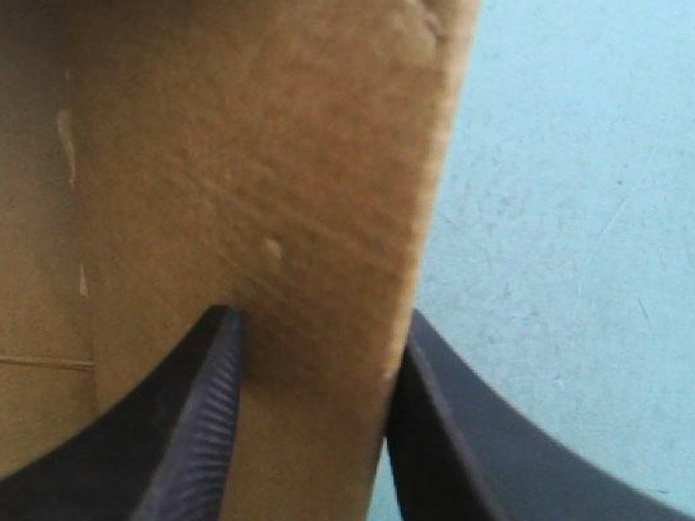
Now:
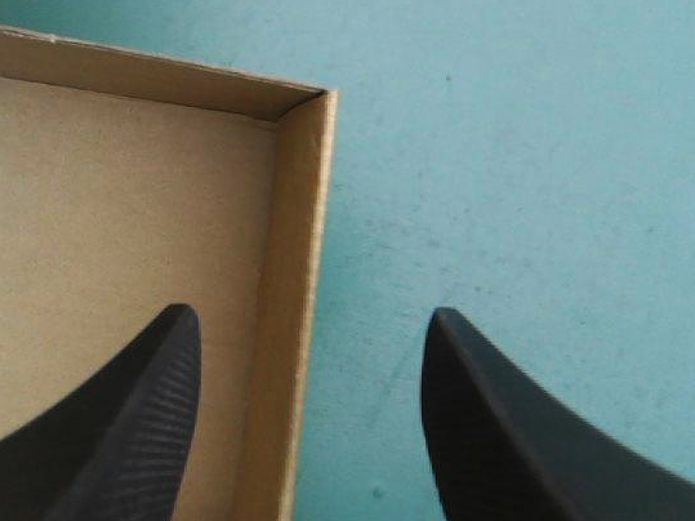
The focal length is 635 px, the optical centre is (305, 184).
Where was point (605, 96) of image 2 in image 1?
out of view
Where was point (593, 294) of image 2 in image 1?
out of view
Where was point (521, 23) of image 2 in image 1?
out of view
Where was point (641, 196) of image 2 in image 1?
out of view
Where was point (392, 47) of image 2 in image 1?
out of view
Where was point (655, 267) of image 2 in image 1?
out of view
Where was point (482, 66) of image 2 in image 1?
out of view
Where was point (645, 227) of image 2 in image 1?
out of view
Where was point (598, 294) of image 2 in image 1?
out of view
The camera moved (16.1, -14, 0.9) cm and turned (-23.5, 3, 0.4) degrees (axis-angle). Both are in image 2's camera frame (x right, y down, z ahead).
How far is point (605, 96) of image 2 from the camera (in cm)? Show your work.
Match in image 1: out of view, so can't triangulate
Estimated depth ~ 26.8 cm
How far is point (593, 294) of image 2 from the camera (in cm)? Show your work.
Match in image 1: out of view, so can't triangulate
Estimated depth ~ 26.4 cm
